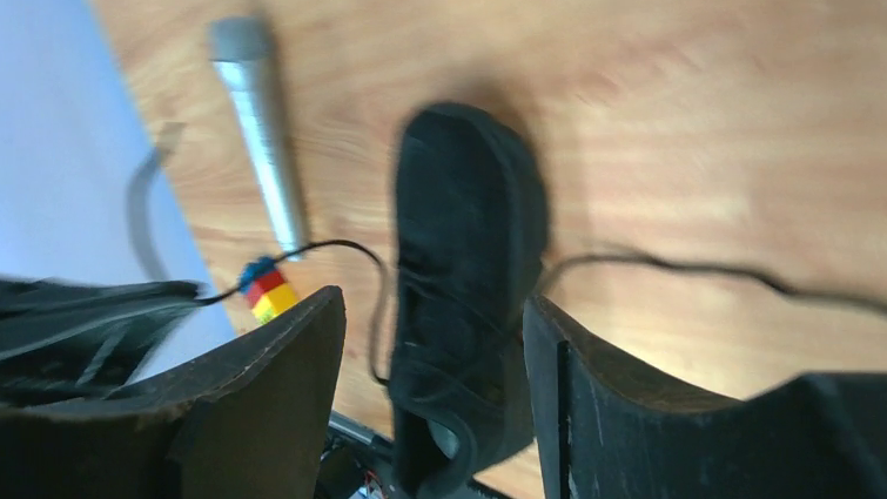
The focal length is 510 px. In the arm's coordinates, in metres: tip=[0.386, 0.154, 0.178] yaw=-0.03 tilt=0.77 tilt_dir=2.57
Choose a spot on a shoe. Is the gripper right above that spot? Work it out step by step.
Shoe: pixel (469, 187)
Going straight down, the gripper lands at: (646, 150)
Gap right in the image ≈ -0.072 m
Gap up in the image ≈ -0.021 m
Image right, in the arm's axes = (cos(yaw), sin(yaw)) = (cos(-0.03), sin(-0.03)) = (1.000, -0.030)
Image up, in the arm's axes = (-sin(yaw), cos(yaw)) = (0.030, 1.000)
Move = gap right * image right + gap up * image up = -0.072 * (1.000, -0.030) + (-0.021) * (0.030, 1.000) = (-0.073, -0.019) m
New position = tip + move = (0.386, 0.154) + (-0.073, -0.019) = (0.313, 0.135) m
Length of the move = sqrt((-0.073)^2 + (-0.019)^2) = 0.075 m
Lined up (within 0.02 m)? 0.075 >= 0.02, so no
